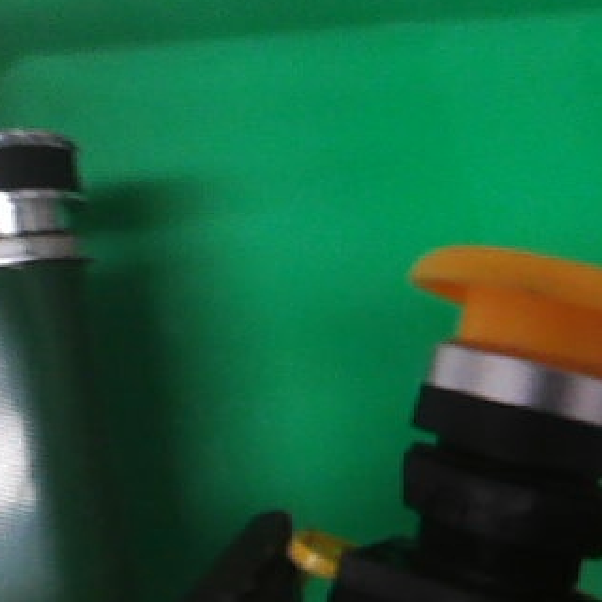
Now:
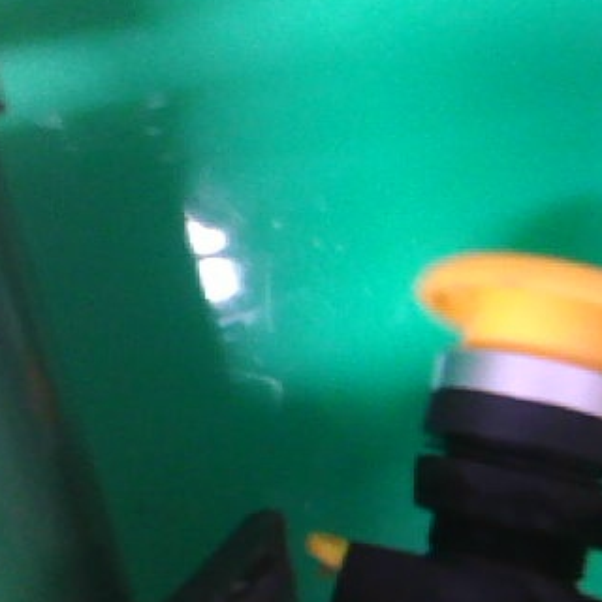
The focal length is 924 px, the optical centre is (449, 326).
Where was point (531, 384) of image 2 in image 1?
moved
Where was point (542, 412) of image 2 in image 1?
moved
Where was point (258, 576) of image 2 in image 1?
on the gripper
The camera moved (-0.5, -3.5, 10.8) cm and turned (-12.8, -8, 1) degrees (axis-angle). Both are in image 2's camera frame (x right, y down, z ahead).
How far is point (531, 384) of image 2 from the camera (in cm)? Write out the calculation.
Same point in image 1: it moved, so can't triangulate
Estimated depth ~ 10.6 cm
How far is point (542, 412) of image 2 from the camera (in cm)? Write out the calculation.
Same point in image 1: it moved, so can't triangulate
Estimated depth ~ 10.5 cm
